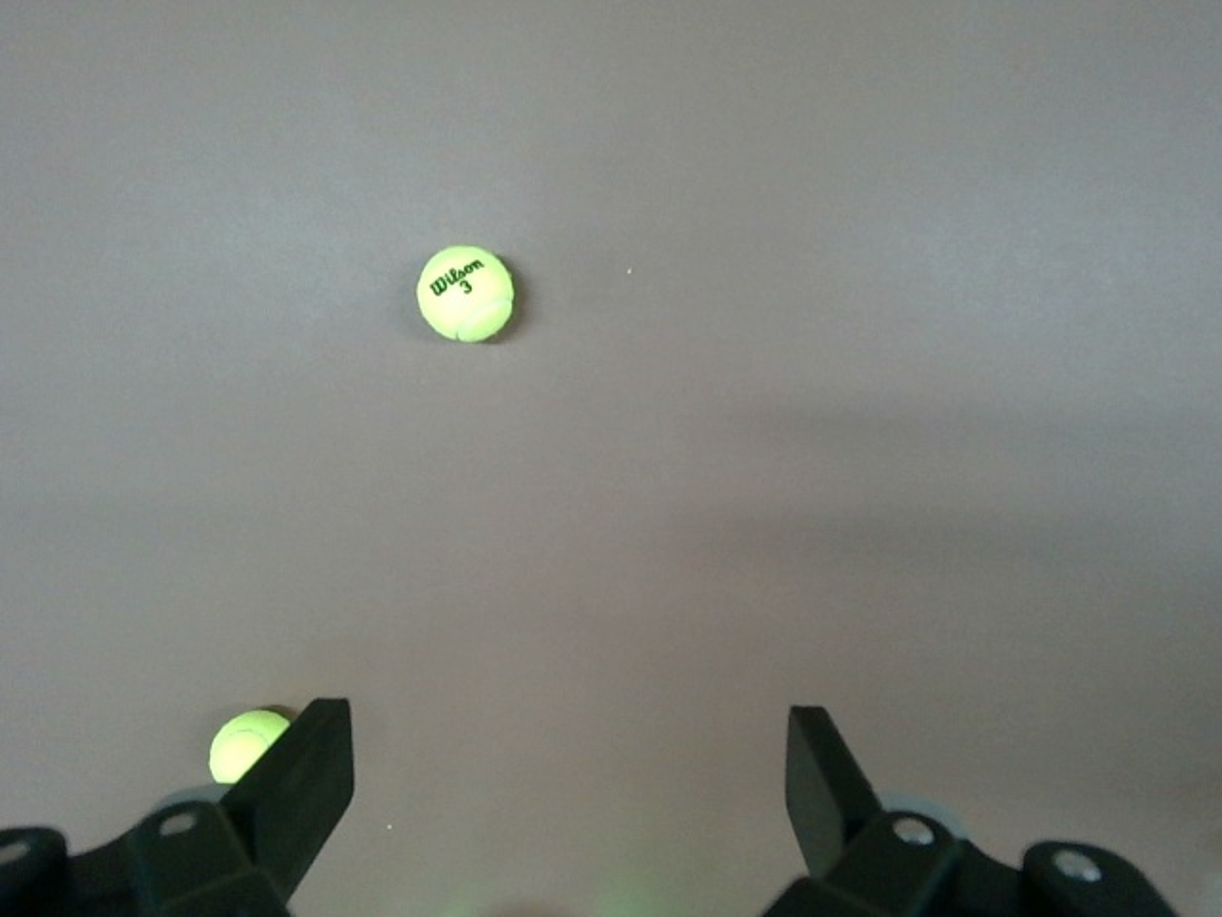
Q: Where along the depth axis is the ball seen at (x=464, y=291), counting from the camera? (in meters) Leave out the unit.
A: 0.518
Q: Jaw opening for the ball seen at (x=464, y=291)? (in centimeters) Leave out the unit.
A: 6.8
